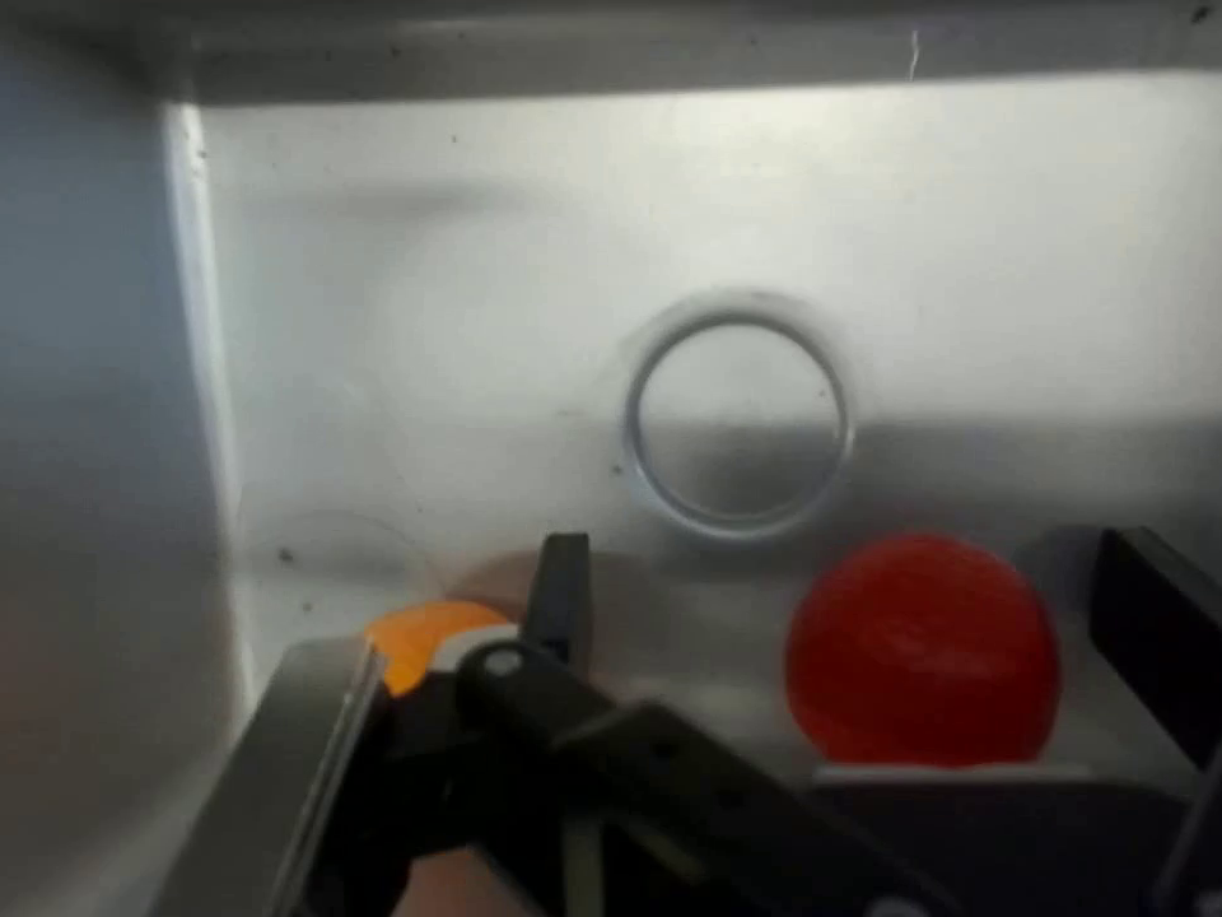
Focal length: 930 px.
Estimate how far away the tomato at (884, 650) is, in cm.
15.0
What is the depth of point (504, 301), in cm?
17.8
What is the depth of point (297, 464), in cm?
19.4
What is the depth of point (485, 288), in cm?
17.8
